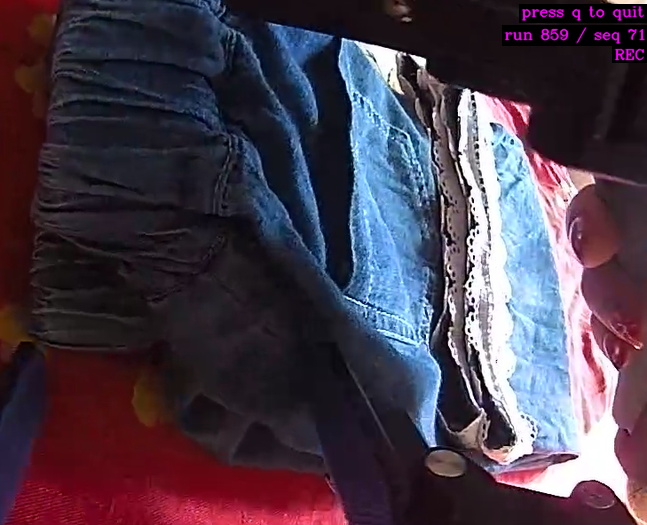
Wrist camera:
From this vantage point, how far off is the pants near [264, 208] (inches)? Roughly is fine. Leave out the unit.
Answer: 4
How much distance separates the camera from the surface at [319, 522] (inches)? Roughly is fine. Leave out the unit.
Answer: 7
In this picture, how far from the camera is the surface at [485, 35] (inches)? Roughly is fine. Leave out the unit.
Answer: 3
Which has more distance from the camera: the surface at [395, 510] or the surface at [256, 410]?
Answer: surface at [256, 410]
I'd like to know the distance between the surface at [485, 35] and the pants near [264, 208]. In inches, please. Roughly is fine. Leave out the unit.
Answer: 2
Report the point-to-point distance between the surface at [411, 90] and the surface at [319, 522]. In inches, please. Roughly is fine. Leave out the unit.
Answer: 8
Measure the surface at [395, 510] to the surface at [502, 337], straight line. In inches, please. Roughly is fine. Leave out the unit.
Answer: 8
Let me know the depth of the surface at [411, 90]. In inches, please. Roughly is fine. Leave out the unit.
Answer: 11
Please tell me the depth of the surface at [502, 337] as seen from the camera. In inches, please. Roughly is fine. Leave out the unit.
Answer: 10
